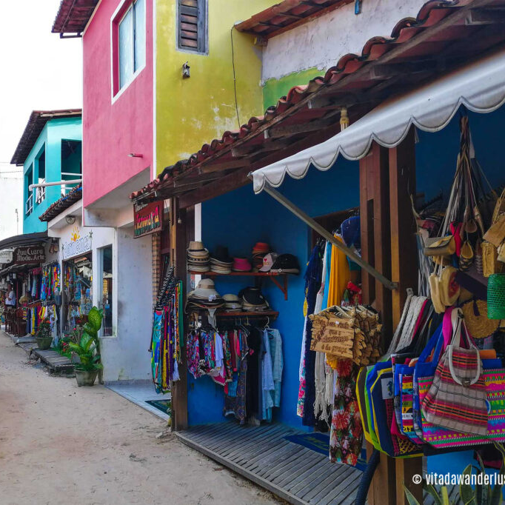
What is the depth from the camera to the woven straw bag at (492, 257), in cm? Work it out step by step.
Edge pixels: (485, 241), (488, 276)
Physical size across the line of sight ≈ 17.3 cm
Size in the image = √((488 - 485)² + (276 - 241)²) = 35 px
Focal length ≈ 580 px
Distance = focal length × physical size / size in the image = 580 × 17.3 / 35 = 286.7 cm
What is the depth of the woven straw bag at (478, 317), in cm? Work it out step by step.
Edge pixels: (471, 300), (487, 337)
Physical size across the line of sight ≈ 21.0 cm
Size in the image = √((487 - 471)² + (337 - 300)²) = 40 px
Distance = focal length × physical size / size in the image = 580 × 21.0 / 40 = 304.5 cm
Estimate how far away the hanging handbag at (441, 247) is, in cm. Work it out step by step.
Edge pixels: (424, 250), (455, 244)
Physical size across the line of sight ≈ 17.5 cm
Size in the image = √((455 - 424)² + (250 - 244)²) = 32 px
Distance = focal length × physical size / size in the image = 580 × 17.5 / 32 = 317.2 cm
